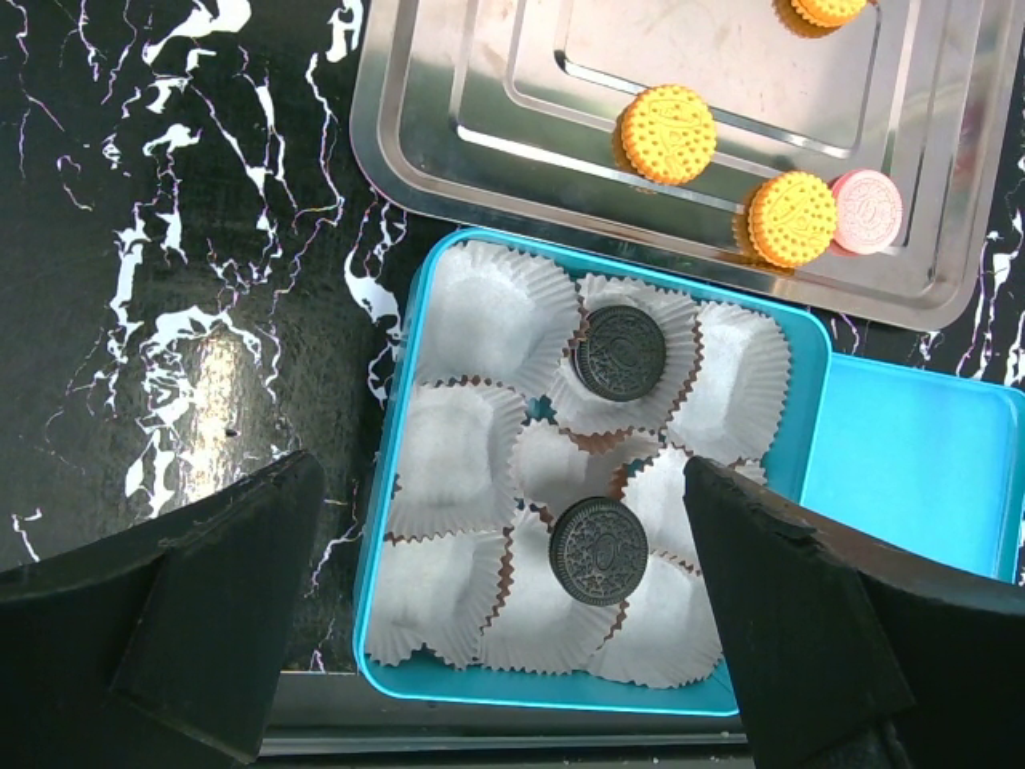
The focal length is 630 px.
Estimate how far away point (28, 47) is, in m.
0.24
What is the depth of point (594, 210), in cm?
30.5
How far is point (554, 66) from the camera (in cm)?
29.6
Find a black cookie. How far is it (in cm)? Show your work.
Location: (598, 548)
Edges: (598, 497), (598, 606)
Apparent size = 606 - 497 = 109 px
Real size: about 4.7 cm
Depth = focal length * real size / apparent size = 630 * 4.7 / 109 = 27.2 cm
